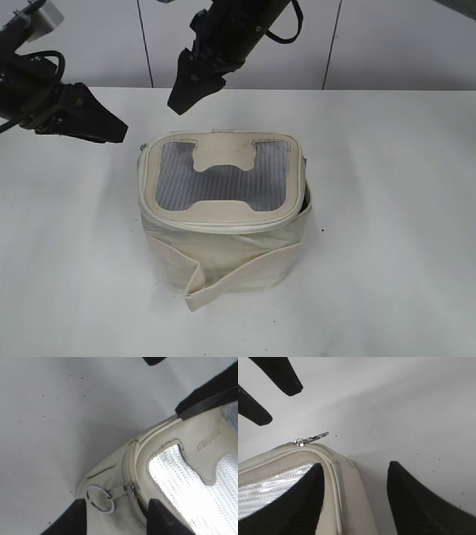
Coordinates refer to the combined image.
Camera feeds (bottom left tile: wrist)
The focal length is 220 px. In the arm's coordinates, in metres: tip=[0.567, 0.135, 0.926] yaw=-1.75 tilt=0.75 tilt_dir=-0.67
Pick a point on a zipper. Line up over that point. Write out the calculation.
Zipper: pixel (125, 490)
Spot straight below the gripper: (61, 518)
Gap right in the picture ≈ 0.021 m
Gap up in the picture ≈ 0.020 m
Picture right, in the arm's axes = (cos(yaw), sin(yaw)) = (cos(-1.75), sin(-1.75)) = (-0.178, -0.984)
Picture up, in the arm's axes = (-sin(yaw), cos(yaw)) = (0.984, -0.178)
Move = gap right * picture right + gap up * picture up = 0.021 * (-0.178, -0.984) + 0.020 * (0.984, -0.178) = (0.016, -0.024) m
New position = tip + move = (0.567, 0.135) + (0.016, -0.024) = (0.583, 0.111) m
Distance to move = sqrt(0.016^2 + (-0.024)^2) = 0.029 m
Lined up before moving (within 0.02 m)? 0.029 >= 0.02, so no
